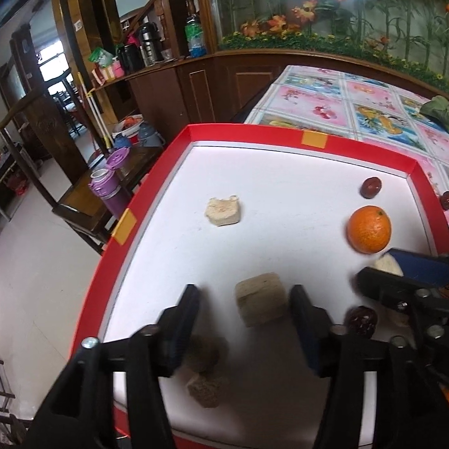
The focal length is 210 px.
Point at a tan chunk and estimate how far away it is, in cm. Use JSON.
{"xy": [260, 304], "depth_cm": 10.3}
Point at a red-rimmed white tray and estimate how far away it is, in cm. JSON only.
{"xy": [281, 133], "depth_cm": 19.4}
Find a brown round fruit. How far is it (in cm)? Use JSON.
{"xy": [205, 349], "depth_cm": 10.1}
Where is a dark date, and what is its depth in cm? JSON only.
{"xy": [361, 319], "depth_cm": 10.2}
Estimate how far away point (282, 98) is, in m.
0.31
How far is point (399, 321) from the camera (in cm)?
10.1
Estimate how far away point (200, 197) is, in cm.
17.7
